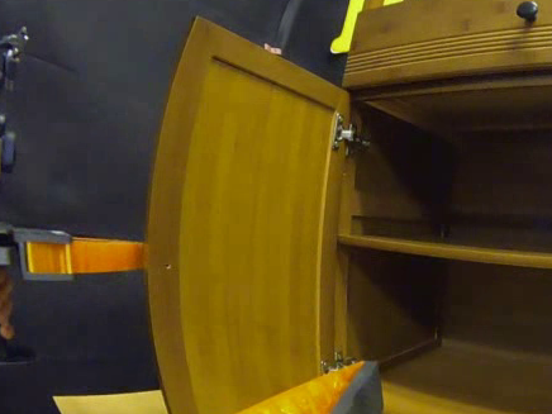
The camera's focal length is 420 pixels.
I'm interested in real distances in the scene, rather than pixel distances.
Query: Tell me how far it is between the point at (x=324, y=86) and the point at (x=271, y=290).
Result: roughly 30.3 centimetres
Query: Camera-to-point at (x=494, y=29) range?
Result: roughly 38.9 centimetres
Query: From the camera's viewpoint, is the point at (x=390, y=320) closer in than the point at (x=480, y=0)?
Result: no
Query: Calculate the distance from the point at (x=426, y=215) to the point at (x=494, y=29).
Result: roughly 41.2 centimetres
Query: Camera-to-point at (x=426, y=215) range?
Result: roughly 70.3 centimetres
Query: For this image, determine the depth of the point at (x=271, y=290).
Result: roughly 49.9 centimetres
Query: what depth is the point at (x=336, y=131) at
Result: roughly 54.8 centimetres
